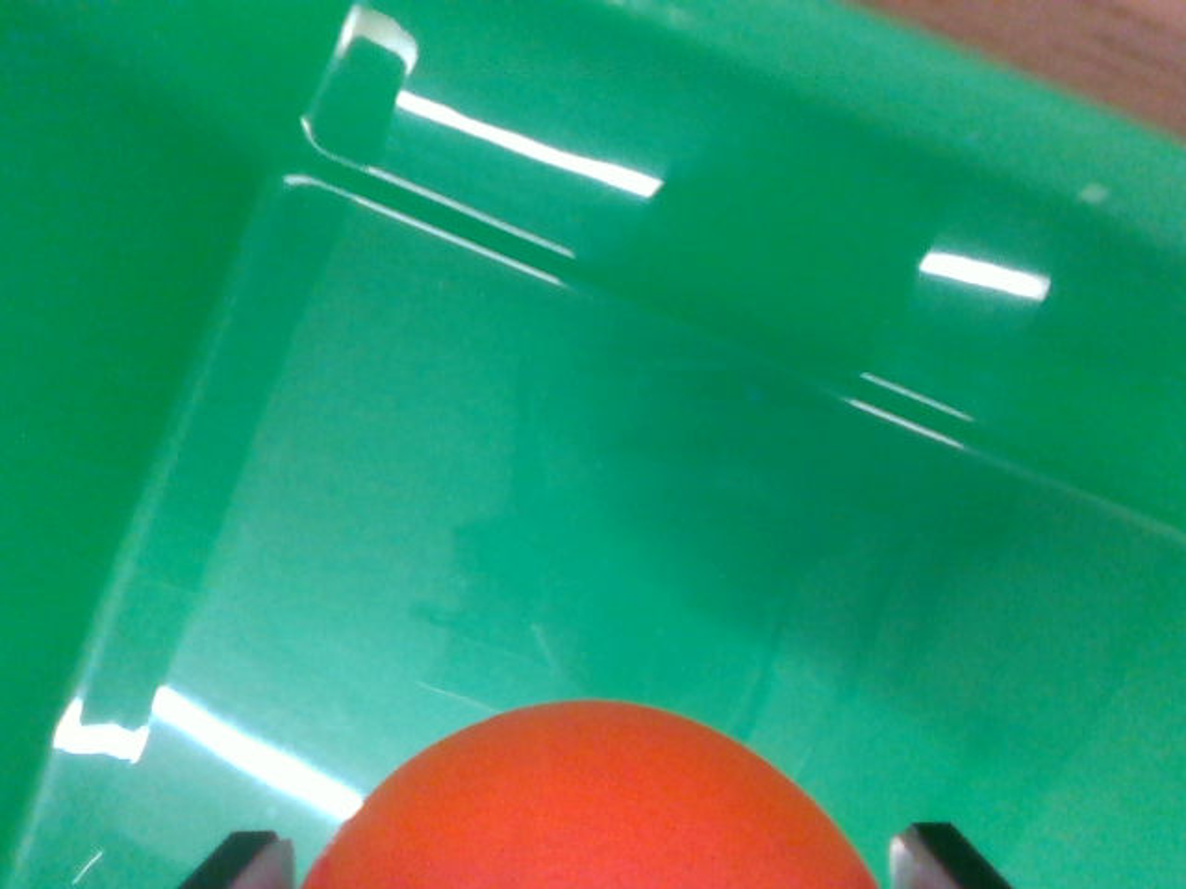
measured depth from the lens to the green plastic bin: 25 cm.
